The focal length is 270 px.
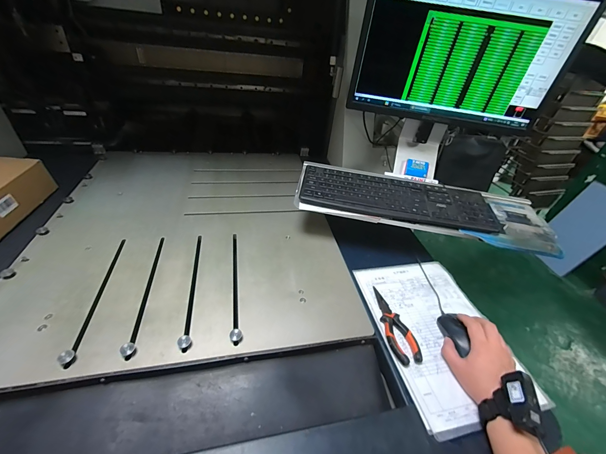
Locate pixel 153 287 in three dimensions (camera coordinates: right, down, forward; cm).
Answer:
(-28.0, 11.4, 50.7)

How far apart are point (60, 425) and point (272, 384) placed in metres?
0.283

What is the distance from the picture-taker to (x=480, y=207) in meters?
0.632

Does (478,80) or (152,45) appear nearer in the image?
(478,80)

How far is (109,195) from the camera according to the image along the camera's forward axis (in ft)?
2.361

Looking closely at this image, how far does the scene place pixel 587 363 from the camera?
57.96 inches

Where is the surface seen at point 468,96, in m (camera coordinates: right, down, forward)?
(0.380, -0.298, 0.620)

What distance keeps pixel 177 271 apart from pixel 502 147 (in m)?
2.753

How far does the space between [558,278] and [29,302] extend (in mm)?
2833

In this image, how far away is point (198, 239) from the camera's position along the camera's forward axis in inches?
24.30

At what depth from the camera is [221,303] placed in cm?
49.4

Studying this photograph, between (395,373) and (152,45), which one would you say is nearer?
(395,373)

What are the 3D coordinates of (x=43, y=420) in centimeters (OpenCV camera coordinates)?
(-34.6, 25.8, 36.2)

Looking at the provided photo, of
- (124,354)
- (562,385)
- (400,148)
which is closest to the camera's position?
(124,354)

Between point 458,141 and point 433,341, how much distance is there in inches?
85.62

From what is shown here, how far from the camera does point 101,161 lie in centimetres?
86.7

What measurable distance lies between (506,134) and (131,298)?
2.844 metres

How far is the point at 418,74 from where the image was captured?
1.977 ft

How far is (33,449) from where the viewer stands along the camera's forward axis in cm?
34.6

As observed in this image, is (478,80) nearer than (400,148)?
Yes

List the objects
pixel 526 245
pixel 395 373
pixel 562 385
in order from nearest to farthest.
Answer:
pixel 395 373
pixel 526 245
pixel 562 385

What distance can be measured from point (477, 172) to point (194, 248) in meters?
2.381

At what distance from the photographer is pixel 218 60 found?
108.5 centimetres
